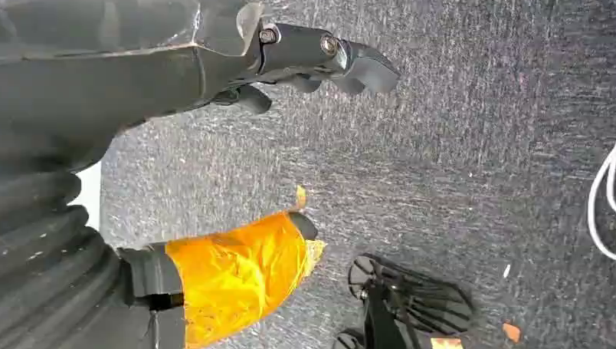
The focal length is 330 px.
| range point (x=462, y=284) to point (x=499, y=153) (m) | 0.240 |
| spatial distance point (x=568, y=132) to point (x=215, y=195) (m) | 0.776 |
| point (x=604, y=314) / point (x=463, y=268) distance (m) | 0.198 |
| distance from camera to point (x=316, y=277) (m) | 0.753 |
